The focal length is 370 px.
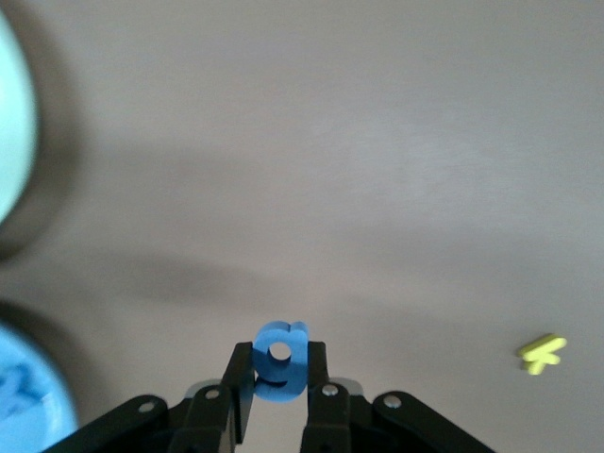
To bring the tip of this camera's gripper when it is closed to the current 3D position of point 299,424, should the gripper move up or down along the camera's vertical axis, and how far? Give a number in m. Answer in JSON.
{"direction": "down", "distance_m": 0.096}

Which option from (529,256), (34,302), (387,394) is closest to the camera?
(387,394)

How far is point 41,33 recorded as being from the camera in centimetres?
22.1

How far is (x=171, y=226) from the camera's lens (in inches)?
9.85

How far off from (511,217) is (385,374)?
15.4 centimetres

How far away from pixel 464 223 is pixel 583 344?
6.11 inches

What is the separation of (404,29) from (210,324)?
24.3 cm

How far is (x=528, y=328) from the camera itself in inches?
11.52

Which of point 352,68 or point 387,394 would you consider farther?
point 352,68

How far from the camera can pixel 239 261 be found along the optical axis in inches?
10.19

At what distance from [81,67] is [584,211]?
0.369m

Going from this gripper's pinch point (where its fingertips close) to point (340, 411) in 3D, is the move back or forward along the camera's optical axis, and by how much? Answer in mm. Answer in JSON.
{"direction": "back", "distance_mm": 58}

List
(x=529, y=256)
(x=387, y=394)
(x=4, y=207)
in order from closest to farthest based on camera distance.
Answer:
1. (x=387, y=394)
2. (x=4, y=207)
3. (x=529, y=256)

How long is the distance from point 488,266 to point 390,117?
0.448ft

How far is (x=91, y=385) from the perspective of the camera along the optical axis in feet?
0.875

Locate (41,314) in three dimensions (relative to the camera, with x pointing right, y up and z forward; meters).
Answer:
(-0.184, -0.061, 0.253)

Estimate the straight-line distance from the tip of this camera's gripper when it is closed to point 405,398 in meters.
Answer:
0.069

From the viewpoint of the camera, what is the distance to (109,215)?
0.803 ft

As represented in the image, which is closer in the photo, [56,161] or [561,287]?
[56,161]

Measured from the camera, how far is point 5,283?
247mm

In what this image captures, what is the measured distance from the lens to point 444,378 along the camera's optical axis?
11.54 inches

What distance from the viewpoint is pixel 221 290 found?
0.262m

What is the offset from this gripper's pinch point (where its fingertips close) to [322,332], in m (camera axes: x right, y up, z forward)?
(0.024, -0.019, 0.111)

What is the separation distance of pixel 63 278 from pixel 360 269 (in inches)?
8.19

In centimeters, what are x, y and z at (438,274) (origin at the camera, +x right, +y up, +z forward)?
(10.1, -3.5, 27.5)

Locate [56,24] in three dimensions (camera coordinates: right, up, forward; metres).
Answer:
(-0.151, 0.124, 0.220)

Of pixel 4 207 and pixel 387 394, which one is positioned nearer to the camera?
pixel 387 394
